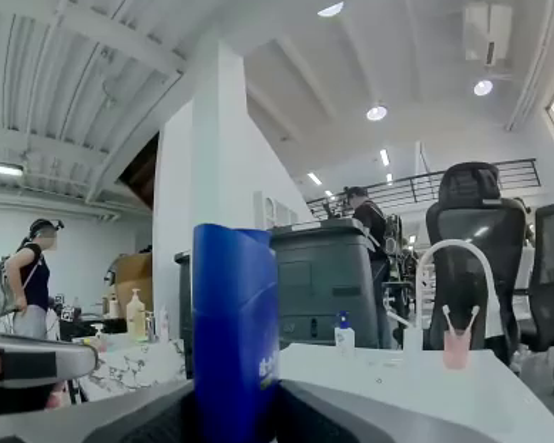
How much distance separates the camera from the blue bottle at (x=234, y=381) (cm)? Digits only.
6.4
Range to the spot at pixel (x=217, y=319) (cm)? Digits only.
7.1
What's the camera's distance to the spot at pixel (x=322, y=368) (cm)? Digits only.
53.6
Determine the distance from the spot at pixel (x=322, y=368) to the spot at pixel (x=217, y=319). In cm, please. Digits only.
62.5
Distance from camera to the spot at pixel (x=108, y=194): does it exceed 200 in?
Nope.
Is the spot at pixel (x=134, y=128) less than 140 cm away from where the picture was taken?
Nope.
